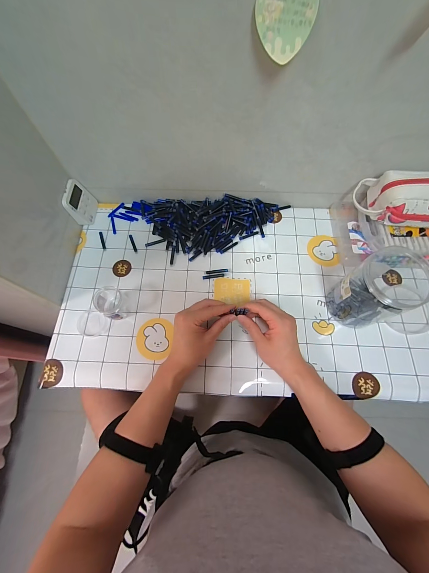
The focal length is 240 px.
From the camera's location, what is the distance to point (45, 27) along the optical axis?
321 millimetres

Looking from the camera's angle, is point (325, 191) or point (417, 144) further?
point (325, 191)

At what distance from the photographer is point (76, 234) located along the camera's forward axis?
0.556m

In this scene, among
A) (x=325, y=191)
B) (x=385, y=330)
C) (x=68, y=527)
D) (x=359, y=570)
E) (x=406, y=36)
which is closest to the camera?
(x=359, y=570)

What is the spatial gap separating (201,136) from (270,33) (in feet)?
0.575

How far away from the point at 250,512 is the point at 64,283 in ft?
1.633

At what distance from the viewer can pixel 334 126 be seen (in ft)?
1.315

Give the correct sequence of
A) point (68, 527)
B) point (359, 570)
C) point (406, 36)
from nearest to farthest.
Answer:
point (359, 570)
point (68, 527)
point (406, 36)

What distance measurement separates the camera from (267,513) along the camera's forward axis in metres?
0.287

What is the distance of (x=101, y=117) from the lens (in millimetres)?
422

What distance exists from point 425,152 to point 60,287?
75.4 cm

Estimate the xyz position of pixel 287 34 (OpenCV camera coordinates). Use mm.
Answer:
(87, -301, 288)

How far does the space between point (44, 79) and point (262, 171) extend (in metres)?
0.394

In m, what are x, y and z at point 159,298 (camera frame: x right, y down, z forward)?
(-0.115, 0.025, 0.499)

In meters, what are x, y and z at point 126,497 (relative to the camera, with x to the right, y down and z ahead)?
(-0.114, 0.274, 0.313)

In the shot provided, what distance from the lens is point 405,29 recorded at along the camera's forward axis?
295 millimetres

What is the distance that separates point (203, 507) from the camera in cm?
30.1

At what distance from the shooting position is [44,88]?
0.382 metres

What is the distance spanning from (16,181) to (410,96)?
0.660m

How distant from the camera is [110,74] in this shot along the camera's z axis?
0.364 m

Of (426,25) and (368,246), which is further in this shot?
(368,246)

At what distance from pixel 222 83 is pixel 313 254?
0.362 meters

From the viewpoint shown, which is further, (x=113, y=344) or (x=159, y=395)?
(x=113, y=344)
